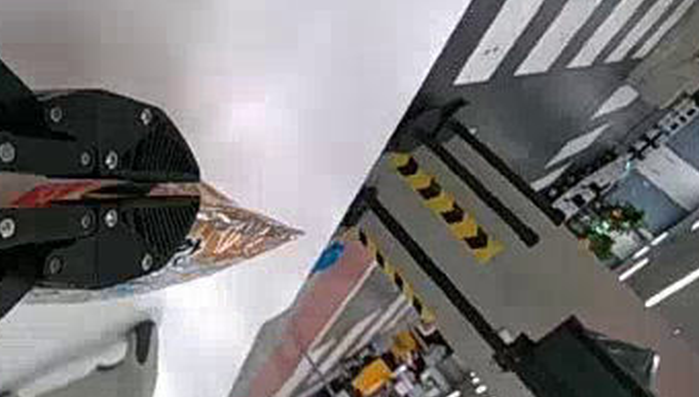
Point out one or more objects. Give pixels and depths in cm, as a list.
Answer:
- scanner (79, 395): 49.1 cm

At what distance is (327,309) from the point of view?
4800mm

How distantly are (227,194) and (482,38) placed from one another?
2.135 meters

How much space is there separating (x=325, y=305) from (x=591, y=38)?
11.101 feet

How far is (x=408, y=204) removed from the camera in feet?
8.729

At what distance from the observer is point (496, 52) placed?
2493mm

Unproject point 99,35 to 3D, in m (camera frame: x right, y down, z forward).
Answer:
(-0.141, -0.091, 0.244)

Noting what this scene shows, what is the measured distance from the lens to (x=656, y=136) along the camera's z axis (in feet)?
41.984

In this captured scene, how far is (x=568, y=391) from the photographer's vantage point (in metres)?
1.493

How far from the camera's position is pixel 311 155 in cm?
48.7

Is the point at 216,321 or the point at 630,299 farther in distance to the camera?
the point at 630,299

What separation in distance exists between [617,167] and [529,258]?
33.533 feet

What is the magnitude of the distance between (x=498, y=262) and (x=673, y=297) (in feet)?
20.613

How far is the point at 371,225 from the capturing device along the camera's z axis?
290.4 centimetres

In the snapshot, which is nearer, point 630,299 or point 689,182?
point 630,299

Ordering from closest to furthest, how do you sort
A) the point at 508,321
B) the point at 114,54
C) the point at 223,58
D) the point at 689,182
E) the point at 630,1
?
the point at 114,54 < the point at 223,58 < the point at 508,321 < the point at 630,1 < the point at 689,182

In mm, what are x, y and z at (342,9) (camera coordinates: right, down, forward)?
(-6, -149, 348)

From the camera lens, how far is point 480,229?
240.0 cm
